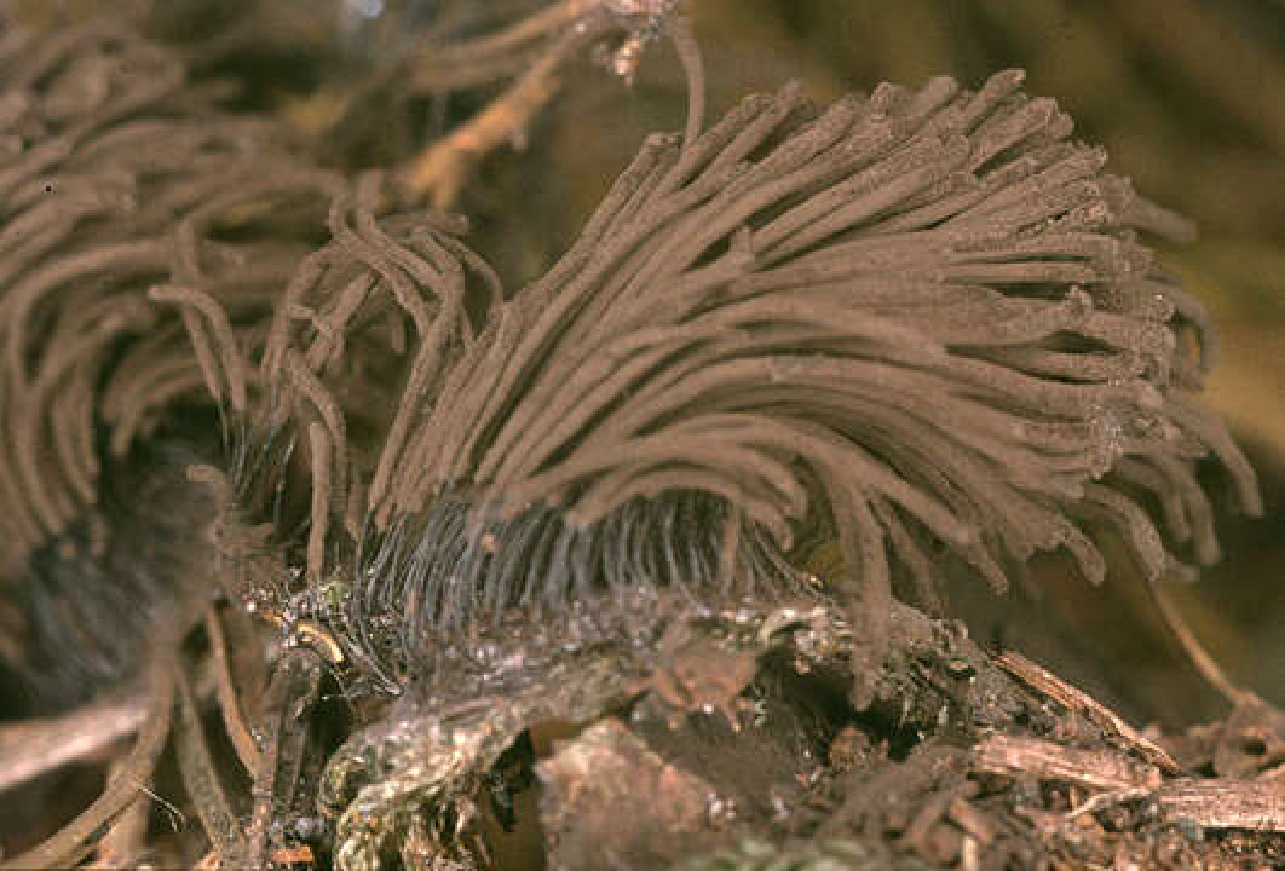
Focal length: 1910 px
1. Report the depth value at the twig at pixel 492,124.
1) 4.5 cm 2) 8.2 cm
1
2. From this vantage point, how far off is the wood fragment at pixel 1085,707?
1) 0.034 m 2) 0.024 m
1
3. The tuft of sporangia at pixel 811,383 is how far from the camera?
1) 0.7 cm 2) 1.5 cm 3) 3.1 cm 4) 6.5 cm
3
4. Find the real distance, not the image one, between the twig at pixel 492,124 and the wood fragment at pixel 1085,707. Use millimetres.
20 mm
